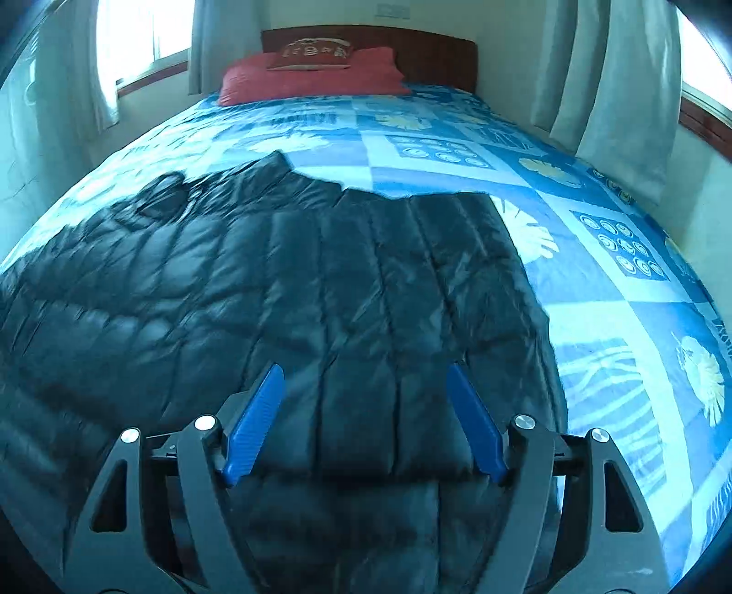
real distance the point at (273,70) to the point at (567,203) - 46.2 inches.
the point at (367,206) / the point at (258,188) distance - 4.6 inches.
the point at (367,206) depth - 8.8 inches.
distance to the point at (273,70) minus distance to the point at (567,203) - 20.1 inches.
